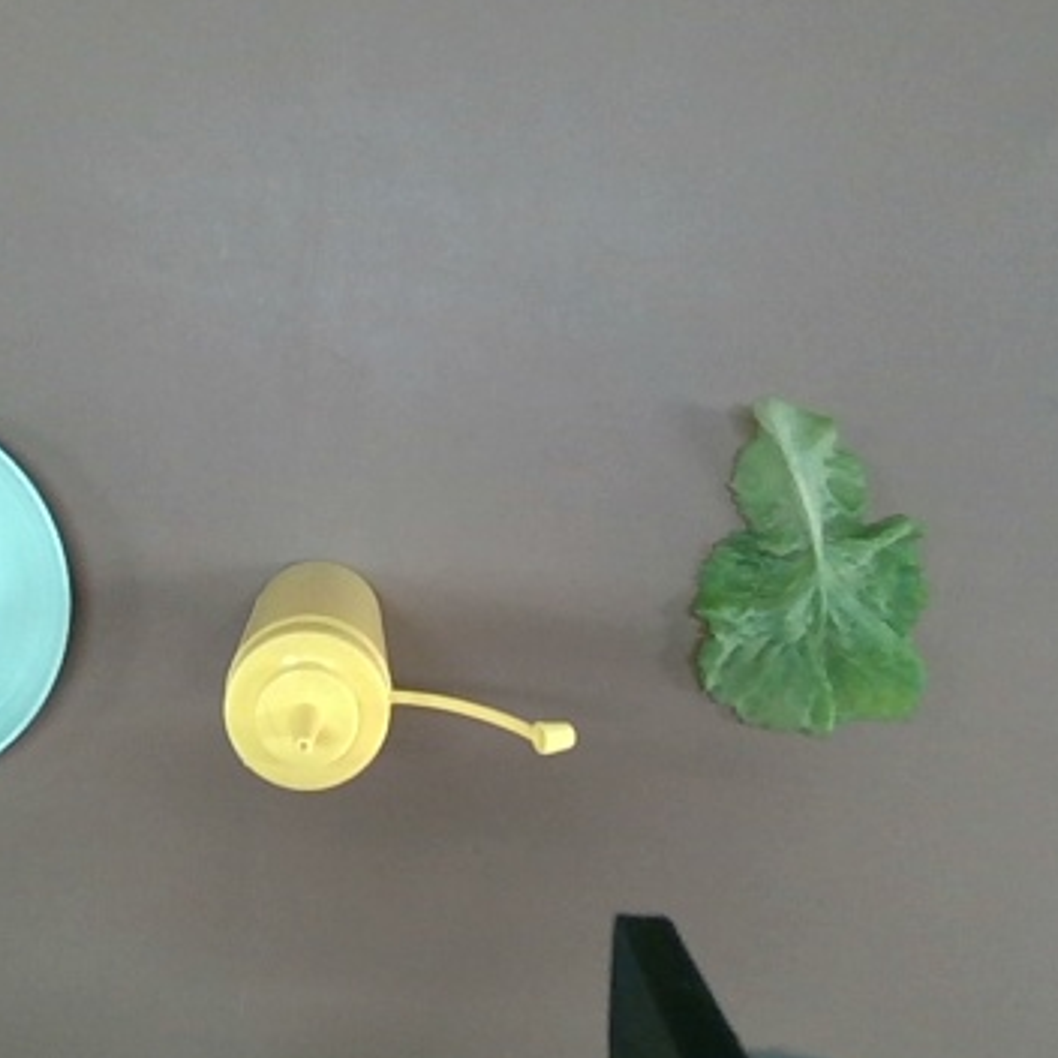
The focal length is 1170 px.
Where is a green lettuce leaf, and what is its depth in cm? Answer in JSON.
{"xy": [810, 605], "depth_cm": 57.1}
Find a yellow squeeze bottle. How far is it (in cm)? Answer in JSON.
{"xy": [308, 686], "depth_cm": 42.3}
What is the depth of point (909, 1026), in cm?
61.0
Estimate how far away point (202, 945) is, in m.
0.61
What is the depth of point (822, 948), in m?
0.61
